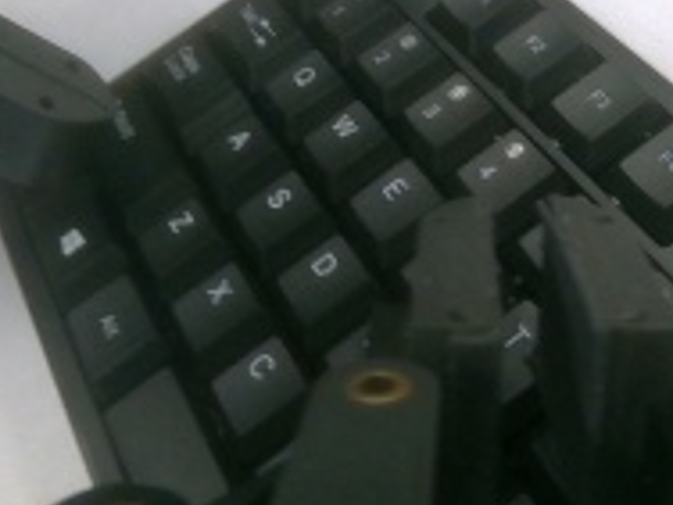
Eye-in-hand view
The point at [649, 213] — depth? about 12.6 centimeters
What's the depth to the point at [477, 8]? about 15.7 centimeters
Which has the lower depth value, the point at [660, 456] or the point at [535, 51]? the point at [660, 456]
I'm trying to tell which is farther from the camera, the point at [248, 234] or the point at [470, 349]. the point at [248, 234]
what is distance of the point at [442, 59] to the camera about 15.6 centimeters
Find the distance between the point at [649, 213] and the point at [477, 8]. about 5.9 centimeters
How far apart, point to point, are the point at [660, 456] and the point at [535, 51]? about 9.7 centimeters
